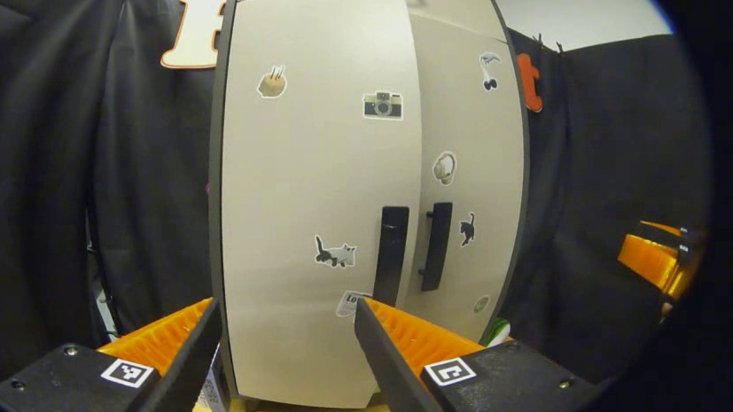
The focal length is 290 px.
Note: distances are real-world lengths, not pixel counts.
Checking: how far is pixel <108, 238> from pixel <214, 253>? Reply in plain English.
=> Somewhere around 48.0 cm.
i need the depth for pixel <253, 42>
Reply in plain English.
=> About 28.8 cm.
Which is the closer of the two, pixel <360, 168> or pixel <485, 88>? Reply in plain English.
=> Pixel <360, 168> is the nearer one.
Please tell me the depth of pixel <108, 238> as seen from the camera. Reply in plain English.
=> Somewhere near 49.5 cm.
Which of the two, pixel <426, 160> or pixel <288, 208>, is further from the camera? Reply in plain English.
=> I think pixel <426, 160>.
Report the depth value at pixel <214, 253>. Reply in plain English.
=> Somewhere near 32.3 cm.
